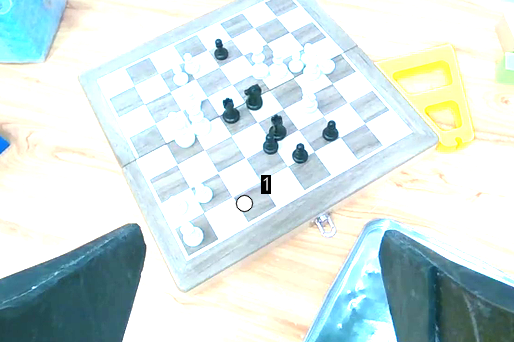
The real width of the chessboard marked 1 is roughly 28.7 cm.
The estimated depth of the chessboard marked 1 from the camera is 37.6 cm.
